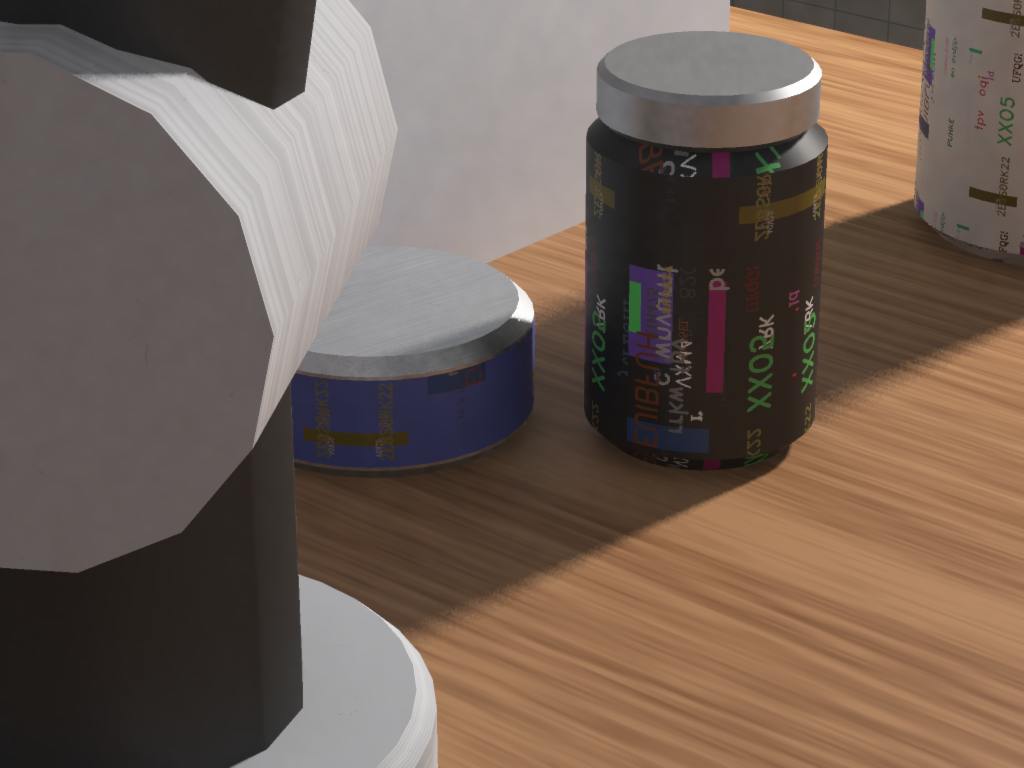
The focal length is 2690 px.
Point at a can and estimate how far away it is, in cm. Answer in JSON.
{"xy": [414, 367], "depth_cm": 69.4}
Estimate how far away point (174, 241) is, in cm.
44.1
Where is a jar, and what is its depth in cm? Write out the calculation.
Position in the image: (704, 248)
Edges: (703, 469), (708, 31)
Span in the image = √((708 − 703)² + (469 − 31)²) = 438 px
Physical span ≈ 11.6 cm
Depth = focal length × physical span ÷ span in the image = 2690 × 11.6 ÷ 438 = 71.2 cm
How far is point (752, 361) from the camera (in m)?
0.694
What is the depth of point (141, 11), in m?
0.445
